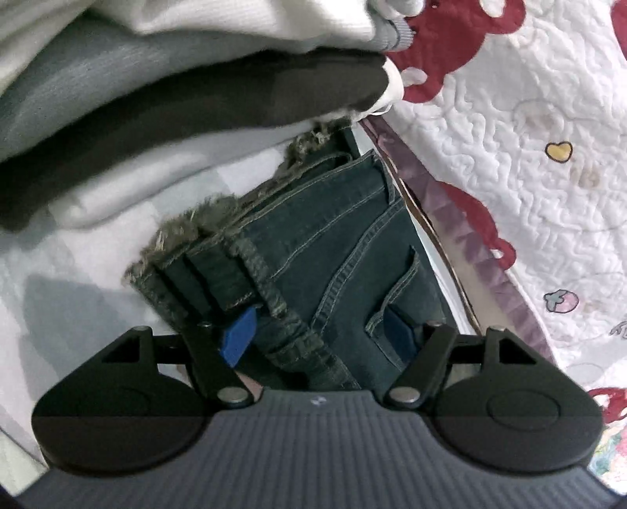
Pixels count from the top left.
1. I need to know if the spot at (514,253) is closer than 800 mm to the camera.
yep
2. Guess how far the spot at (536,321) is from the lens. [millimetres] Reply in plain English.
The depth is 430 mm.
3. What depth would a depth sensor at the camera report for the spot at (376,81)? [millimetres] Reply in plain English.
Approximately 265 mm.
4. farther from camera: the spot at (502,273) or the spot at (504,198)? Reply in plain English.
I think the spot at (502,273).
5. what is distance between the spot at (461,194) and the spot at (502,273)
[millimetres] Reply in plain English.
I'd say 161 mm.
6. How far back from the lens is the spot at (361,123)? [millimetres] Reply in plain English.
It's 407 mm away.
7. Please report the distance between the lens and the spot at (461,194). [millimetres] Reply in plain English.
It's about 389 mm away.
